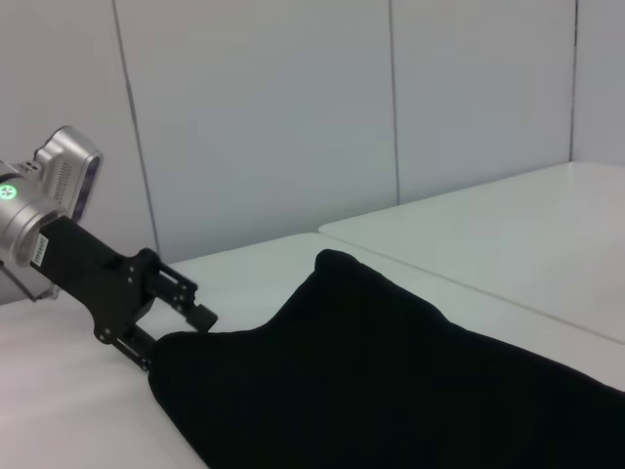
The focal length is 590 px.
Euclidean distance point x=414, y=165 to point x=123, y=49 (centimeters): 49.7
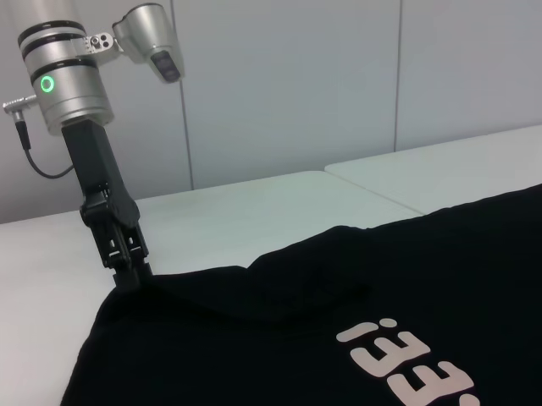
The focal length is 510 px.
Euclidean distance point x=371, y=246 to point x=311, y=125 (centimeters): 41.5
